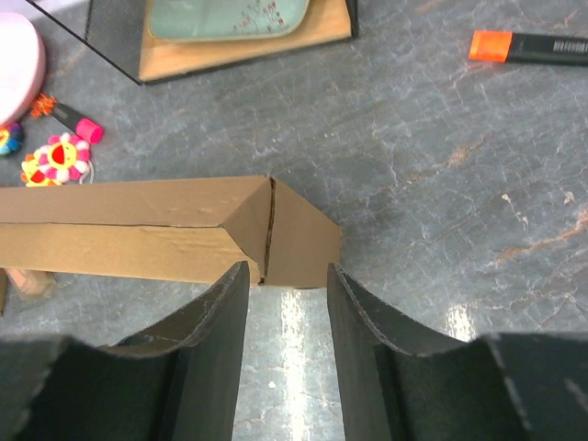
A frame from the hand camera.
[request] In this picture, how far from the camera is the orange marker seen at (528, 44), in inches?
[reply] That's 13 in.
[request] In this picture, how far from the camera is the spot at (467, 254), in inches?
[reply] That's 13 in.
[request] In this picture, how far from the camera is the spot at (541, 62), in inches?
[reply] That's 13 in.
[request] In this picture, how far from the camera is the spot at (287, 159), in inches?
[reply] That's 16 in.
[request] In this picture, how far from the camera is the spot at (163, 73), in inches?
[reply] That's 18 in.
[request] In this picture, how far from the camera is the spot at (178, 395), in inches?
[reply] That's 2 in.
